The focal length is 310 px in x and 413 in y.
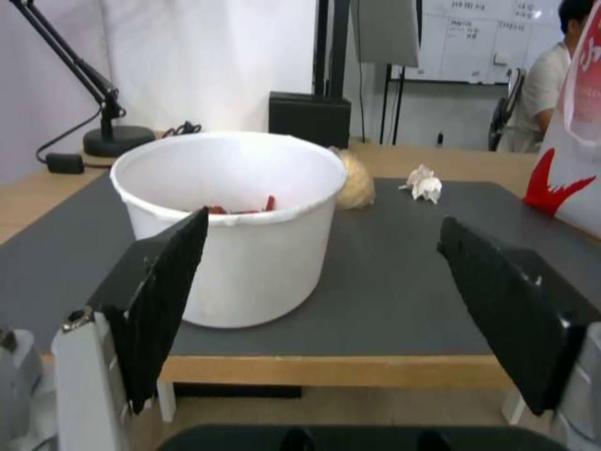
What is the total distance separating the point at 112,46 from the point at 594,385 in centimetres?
100.3

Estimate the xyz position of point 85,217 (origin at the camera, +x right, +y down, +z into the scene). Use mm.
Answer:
(-300, -9, 417)

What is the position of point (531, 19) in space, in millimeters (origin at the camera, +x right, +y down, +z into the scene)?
(2138, -1430, 2771)

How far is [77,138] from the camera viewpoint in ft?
2.720

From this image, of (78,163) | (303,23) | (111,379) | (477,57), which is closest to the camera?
(111,379)

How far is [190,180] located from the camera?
386 mm

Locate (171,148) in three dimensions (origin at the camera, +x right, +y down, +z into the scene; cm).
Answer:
(-15.7, -7.1, 36.8)

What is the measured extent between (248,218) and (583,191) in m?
0.505

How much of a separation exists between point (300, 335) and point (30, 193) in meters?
0.488

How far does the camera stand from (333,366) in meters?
0.259

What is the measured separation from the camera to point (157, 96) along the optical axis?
2.732 ft

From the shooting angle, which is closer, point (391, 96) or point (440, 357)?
point (440, 357)

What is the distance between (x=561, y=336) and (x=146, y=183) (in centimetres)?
34.8

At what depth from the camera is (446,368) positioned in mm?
262

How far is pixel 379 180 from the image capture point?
602mm

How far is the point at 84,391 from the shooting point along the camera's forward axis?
0.059 meters

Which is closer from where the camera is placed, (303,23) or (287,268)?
(287,268)

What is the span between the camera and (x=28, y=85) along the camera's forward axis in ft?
2.595

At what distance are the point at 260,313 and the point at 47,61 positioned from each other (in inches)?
34.76

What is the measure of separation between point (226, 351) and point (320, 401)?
1027mm

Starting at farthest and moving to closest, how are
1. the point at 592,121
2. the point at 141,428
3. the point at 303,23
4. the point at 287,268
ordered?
the point at 141,428, the point at 303,23, the point at 592,121, the point at 287,268

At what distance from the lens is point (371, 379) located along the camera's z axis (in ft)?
0.870

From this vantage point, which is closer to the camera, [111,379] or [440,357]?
[111,379]
